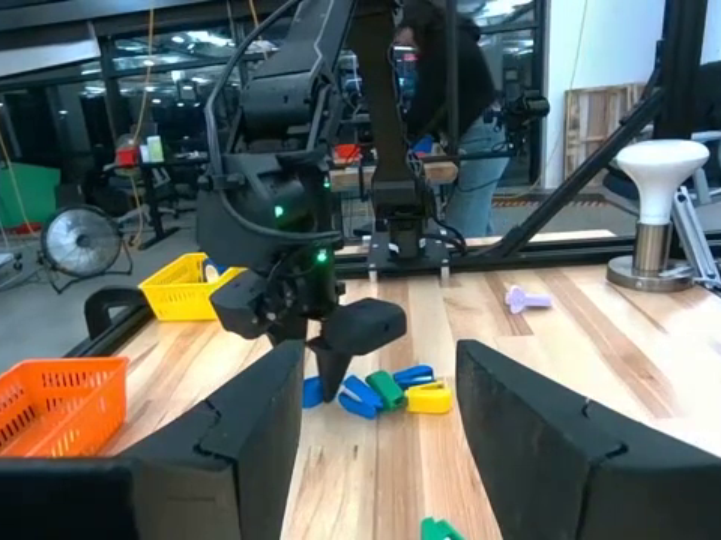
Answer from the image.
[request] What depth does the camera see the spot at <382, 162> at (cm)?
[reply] Roughly 66.8 centimeters.
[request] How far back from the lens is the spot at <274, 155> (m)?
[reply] Roughly 0.340 meters.
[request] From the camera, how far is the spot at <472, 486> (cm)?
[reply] Roughly 33.2 centimeters.
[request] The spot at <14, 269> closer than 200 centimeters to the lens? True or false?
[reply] False.
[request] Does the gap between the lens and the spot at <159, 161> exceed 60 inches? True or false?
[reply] True.
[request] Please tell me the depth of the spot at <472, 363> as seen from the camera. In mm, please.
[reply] Roughly 96 millimeters.
